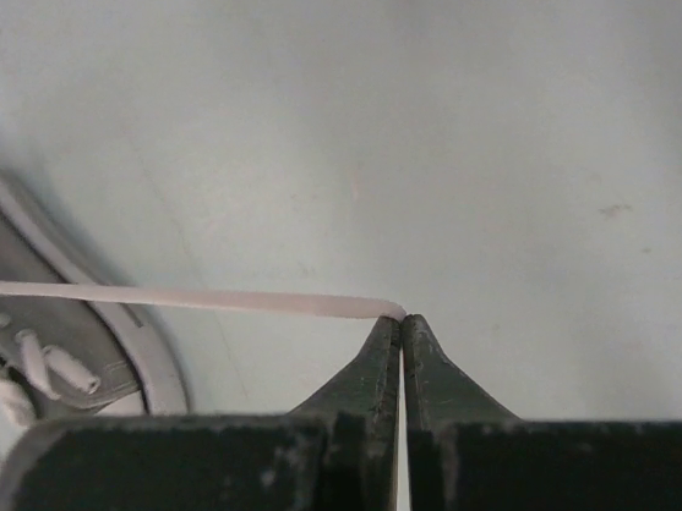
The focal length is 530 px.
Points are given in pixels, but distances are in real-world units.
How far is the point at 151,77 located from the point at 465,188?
0.650 ft

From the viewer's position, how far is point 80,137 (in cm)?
35.0

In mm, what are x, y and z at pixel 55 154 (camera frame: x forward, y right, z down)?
(362, -182, -65)

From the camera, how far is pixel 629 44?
20.3 centimetres

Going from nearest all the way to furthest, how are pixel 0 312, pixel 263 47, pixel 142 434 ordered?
pixel 142 434 < pixel 263 47 < pixel 0 312

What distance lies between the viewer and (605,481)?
29 mm

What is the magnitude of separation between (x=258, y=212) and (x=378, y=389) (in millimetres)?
214

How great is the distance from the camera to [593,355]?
0.220m

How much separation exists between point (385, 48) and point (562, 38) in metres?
0.082

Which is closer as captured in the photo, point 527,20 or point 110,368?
point 527,20

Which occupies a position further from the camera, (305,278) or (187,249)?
(187,249)

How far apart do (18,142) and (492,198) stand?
320 mm

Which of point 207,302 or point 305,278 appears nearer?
point 305,278

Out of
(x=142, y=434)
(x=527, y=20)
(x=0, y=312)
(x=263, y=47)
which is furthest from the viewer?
(x=0, y=312)

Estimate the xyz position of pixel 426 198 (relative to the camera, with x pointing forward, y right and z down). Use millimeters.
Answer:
(249, 41, -27)

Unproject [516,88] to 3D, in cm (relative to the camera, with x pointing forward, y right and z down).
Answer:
(22.6, 7.7, -7.4)

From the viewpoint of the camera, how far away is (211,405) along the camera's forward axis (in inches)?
12.72

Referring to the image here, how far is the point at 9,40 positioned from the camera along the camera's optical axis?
372mm

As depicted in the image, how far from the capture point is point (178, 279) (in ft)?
1.065

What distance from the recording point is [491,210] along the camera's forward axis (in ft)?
0.773

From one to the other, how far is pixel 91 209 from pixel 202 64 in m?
0.122

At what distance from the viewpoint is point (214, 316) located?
0.315m

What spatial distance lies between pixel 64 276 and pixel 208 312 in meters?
0.094
